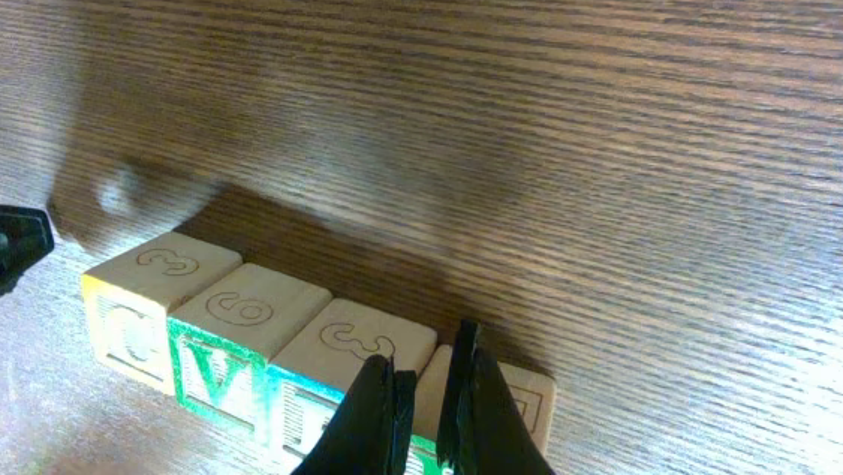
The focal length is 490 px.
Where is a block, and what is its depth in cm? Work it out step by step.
Location: (150, 279)
Edges: (111, 365), (180, 234)
Span in pixels = sqrt((180 - 111)^2 + (365 - 234)^2) = 148 px
Actual span: about 4.0 cm
Depth = focal length * actual span / span in pixels = 490 * 4.0 / 148 = 13.2 cm
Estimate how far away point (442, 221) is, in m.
0.11
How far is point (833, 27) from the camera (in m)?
0.07
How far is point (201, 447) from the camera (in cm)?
18.8
